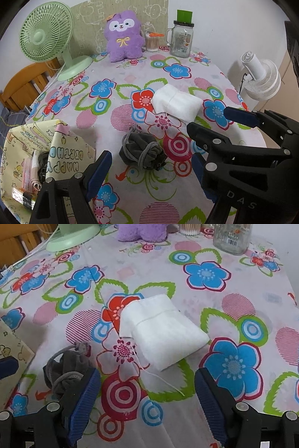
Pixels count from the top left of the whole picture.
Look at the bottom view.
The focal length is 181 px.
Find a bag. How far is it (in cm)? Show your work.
Location: (164, 334)
Endpoints: (130, 302), (186, 357)
Size in pixels = sqrt((186 - 130)^2 + (357 - 302)^2) = 78 px
True size ≈ 9.0 cm
Distance from the camera = focal length * true size / size in pixels = 181 * 9.0 / 78 = 20.9 cm
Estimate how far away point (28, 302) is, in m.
0.30
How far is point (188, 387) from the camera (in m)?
0.18
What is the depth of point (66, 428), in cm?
6.4
